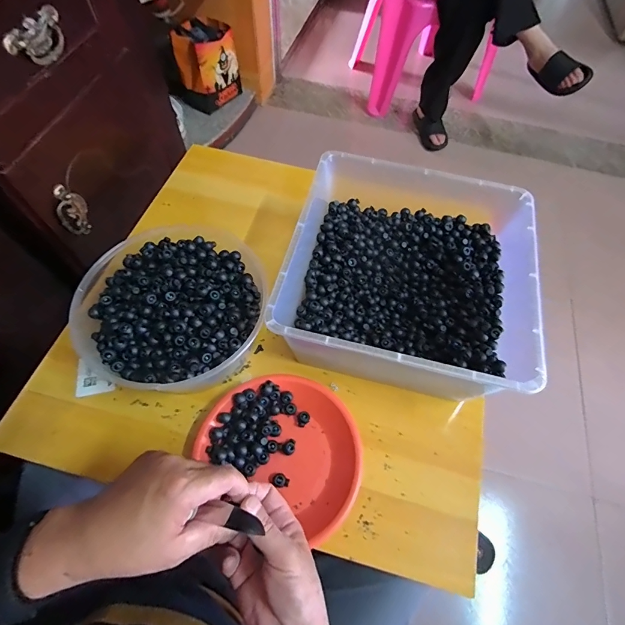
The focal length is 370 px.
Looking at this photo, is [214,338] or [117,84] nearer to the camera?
[214,338]

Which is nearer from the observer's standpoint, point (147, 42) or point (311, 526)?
point (311, 526)

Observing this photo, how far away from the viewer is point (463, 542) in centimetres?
41.5

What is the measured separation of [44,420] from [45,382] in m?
0.050

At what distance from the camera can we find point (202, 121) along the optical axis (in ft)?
4.532

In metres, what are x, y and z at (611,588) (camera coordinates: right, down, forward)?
(0.687, 0.633, 0.828)

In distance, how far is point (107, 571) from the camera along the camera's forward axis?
0.884 ft

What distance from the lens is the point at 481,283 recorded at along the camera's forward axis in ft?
1.595

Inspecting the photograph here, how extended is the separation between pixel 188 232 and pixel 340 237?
8.49 inches

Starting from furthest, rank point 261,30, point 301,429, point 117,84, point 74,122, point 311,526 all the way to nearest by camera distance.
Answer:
1. point 261,30
2. point 117,84
3. point 74,122
4. point 301,429
5. point 311,526

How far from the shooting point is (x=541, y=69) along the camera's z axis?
1.142 metres

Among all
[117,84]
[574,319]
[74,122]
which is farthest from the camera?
[574,319]

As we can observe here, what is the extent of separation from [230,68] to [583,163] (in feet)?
4.420

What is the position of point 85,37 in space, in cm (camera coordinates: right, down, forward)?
(-30.7, -37.3, 50.3)

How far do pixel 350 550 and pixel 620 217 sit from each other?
1.444 meters

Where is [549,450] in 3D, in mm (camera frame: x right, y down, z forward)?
(645, 376, 979)

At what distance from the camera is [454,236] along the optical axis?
53.1 cm

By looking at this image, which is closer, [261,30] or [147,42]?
[147,42]

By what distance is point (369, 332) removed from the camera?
52.2 centimetres

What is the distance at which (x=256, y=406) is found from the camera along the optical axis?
46.6 cm

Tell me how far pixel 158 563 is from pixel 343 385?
0.285 meters

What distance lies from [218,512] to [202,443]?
12.3 centimetres

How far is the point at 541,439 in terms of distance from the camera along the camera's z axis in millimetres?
1005
